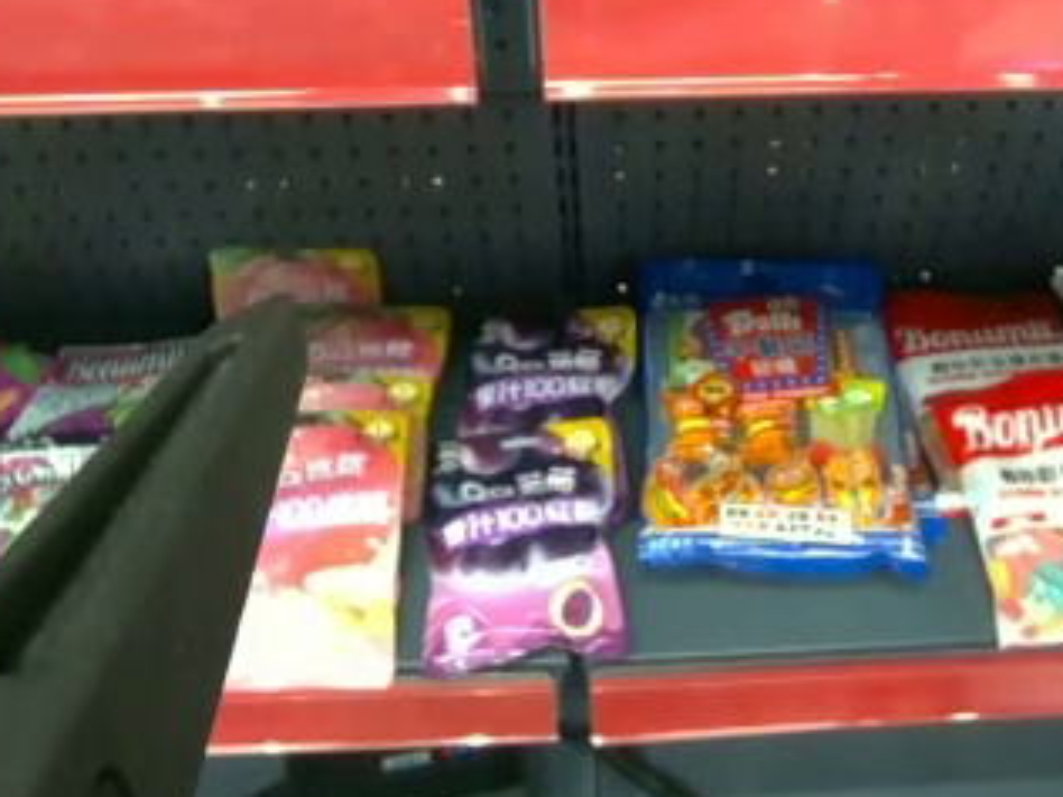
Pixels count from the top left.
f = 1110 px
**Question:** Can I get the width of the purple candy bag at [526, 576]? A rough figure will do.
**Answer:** Edge to edge, the purple candy bag at [526, 576] spans 0.10 metres.

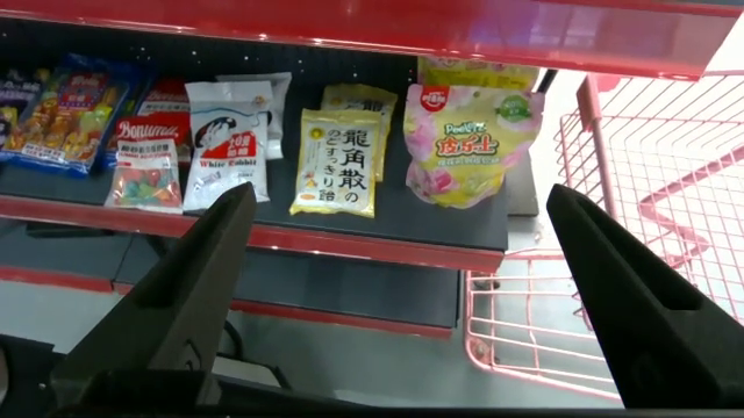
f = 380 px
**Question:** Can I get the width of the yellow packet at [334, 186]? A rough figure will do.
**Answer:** Edge to edge, the yellow packet at [334, 186] spans 0.12 metres.

